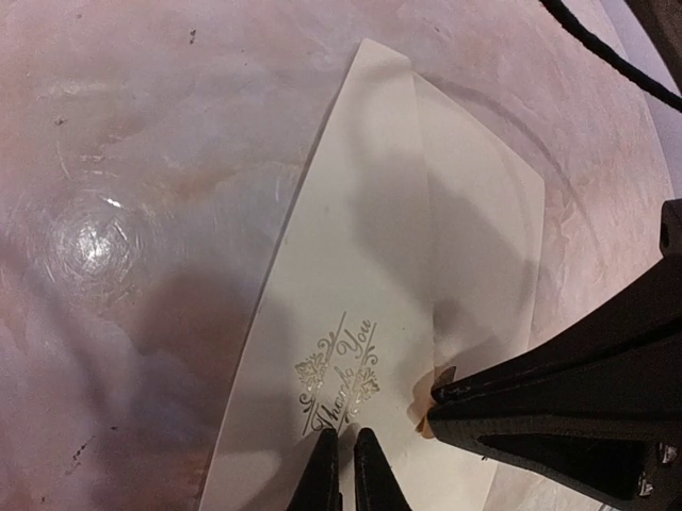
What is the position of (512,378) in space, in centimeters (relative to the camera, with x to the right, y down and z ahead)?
(4.0, 2.9, 7.9)

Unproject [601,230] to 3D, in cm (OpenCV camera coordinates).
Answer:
(16.4, -1.6, 19.9)

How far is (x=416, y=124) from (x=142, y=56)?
3.67 inches

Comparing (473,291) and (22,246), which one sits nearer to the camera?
(22,246)

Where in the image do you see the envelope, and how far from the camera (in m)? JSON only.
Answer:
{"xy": [362, 245], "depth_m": 0.109}

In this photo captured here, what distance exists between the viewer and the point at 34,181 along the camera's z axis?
2.72 inches

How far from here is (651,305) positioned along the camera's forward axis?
61 mm

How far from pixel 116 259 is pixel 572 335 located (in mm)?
107

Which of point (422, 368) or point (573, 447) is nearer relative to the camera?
point (573, 447)

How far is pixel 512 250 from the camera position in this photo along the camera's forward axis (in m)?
0.145

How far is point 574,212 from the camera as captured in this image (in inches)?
7.13

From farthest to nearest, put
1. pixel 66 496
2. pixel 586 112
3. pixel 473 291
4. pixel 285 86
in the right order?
pixel 586 112, pixel 473 291, pixel 285 86, pixel 66 496

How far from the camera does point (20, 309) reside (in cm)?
6.5

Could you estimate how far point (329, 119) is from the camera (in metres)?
0.111

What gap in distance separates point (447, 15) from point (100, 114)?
0.513 feet

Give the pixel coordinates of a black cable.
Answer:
(607, 53)

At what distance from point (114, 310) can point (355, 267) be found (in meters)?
0.065

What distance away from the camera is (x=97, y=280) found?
7.5 cm

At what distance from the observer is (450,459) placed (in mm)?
116
